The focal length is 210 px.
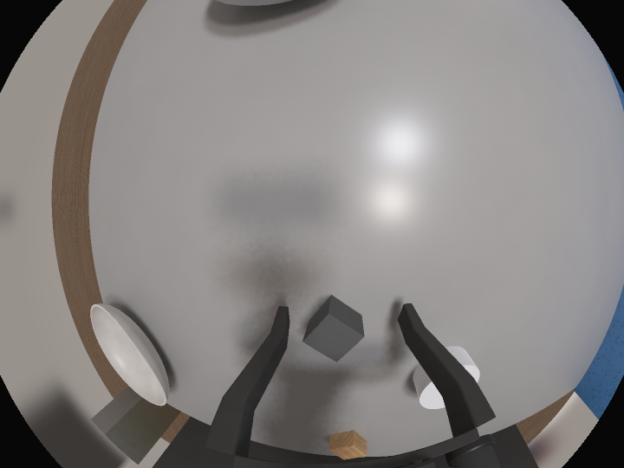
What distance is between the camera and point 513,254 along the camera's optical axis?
116 mm

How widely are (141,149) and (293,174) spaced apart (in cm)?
16.3

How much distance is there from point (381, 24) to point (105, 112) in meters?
0.341

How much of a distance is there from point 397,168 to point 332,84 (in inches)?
2.87

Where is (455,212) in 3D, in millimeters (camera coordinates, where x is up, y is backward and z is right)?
(14, -121, 97)

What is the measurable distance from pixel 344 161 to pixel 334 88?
5.4cm

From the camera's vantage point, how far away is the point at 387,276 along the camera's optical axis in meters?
0.135

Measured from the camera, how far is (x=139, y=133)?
0.149 meters

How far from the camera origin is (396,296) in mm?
136

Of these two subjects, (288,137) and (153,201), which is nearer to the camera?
(288,137)

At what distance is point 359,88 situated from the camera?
11.8 cm

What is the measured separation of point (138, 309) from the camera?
18.3 cm

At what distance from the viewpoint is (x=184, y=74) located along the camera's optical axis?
0.133 m

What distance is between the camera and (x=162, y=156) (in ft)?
0.484

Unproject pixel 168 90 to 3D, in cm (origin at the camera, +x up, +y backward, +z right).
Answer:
(13.7, -13.8, -13.7)

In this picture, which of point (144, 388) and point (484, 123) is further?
point (144, 388)

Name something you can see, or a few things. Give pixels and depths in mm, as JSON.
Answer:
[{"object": "cube", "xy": [334, 329], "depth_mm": 117}, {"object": "bowl", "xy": [128, 354], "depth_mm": 199}, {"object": "block", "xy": [347, 445], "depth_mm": 146}]
